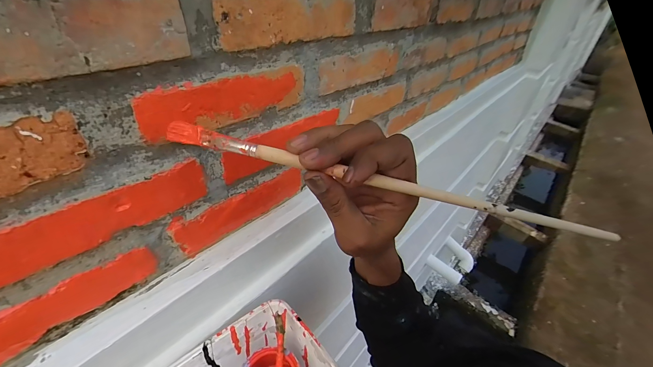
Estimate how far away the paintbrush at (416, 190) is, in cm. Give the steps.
Opposite edges: (165, 132), (619, 235)
True span across the view ~ 33.2 cm
Span in pixels = sqrt((619 - 165)**2 + (235 - 132)**2) = 466 px
Focal length ~ 280 px
Distance = focal length * true span / span in pixels = 280 * 33.2 / 466 = 19.9 cm
